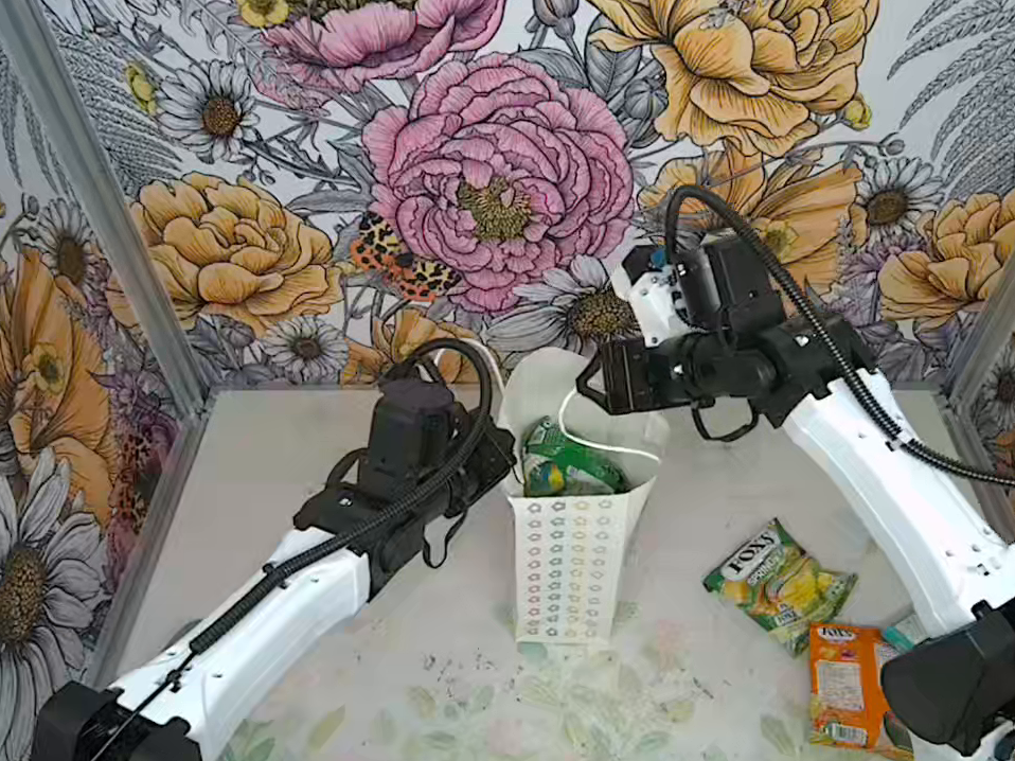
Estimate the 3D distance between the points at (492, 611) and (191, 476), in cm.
49.2
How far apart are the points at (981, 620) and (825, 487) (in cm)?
13.3
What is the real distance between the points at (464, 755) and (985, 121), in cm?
95.4
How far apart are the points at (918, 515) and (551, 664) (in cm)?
53.0
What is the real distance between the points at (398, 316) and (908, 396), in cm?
78.9
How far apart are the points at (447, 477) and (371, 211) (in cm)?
56.9
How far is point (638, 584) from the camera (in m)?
1.025
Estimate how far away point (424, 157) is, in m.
0.986
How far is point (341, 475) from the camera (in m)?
0.654
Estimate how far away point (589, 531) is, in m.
0.807
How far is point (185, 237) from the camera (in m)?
1.072
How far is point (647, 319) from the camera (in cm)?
72.1
